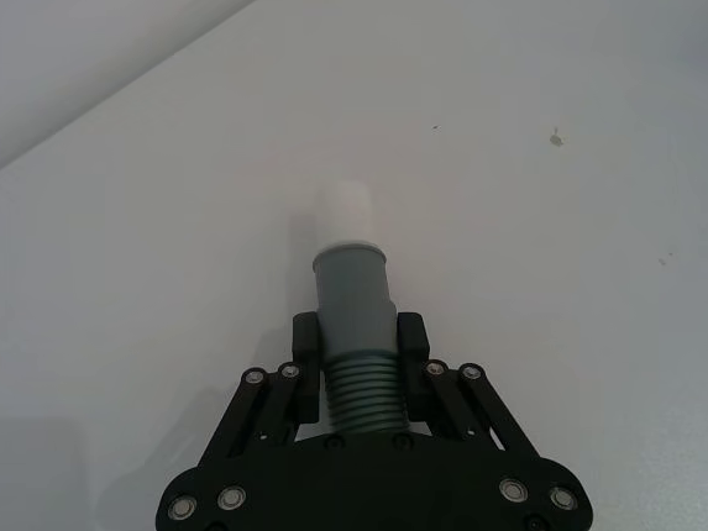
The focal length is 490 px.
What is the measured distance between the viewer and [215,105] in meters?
0.223

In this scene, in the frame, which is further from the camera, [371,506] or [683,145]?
[683,145]

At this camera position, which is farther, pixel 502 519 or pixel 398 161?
pixel 398 161

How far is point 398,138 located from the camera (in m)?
0.202

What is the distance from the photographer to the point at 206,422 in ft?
0.536

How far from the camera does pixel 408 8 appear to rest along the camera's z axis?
238mm

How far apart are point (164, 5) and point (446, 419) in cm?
24.6

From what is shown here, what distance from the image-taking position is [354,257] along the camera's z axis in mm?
157

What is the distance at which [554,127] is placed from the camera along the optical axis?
204 mm

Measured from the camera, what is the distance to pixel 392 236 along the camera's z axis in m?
0.181

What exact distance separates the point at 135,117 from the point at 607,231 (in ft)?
0.683

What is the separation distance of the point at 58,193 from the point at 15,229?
2.3 centimetres

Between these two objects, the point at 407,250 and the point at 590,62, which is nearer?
the point at 407,250

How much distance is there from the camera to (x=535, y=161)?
19.6cm

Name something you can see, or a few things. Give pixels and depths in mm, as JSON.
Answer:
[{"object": "smooth grey cuff", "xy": [351, 300], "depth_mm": 150}]

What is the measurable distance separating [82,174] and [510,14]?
0.698ft

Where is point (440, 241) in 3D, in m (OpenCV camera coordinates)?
(0.032, -0.009, 0.179)

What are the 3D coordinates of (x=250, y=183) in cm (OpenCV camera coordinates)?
(-4.3, -3.4, 20.3)
